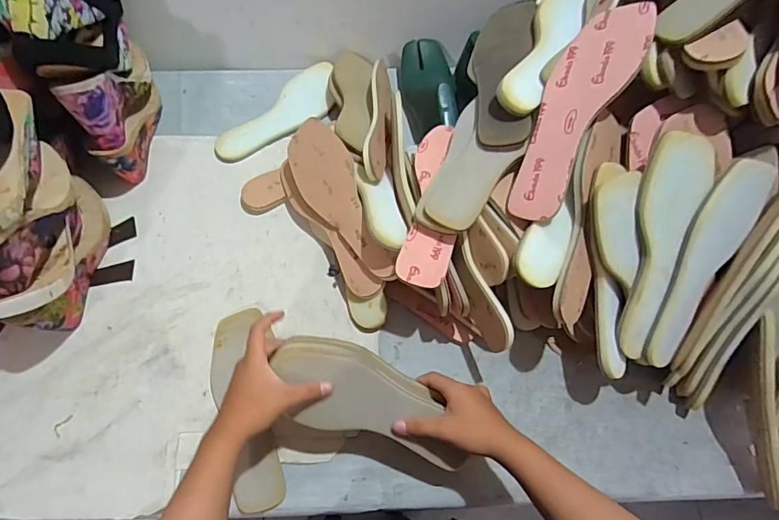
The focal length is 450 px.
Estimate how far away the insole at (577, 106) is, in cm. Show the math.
Edge pixels: (636, 2), (513, 216)
Real span ≈ 27.3 cm
Apparent span = √((636 − 513)² + (216 − 2)²) = 247 px
Depth = focal length × real span ÷ apparent span = 450 × 27.3 ÷ 247 = 49.7 cm
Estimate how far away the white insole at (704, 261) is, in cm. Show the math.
Edge pixels: (765, 160), (645, 361)
Real span ≈ 26.7 cm
Apparent span = √((765 − 645)² + (361 − 160)²) = 234 px
Depth = focal length × real span ÷ apparent span = 450 × 26.7 ÷ 234 = 51.3 cm
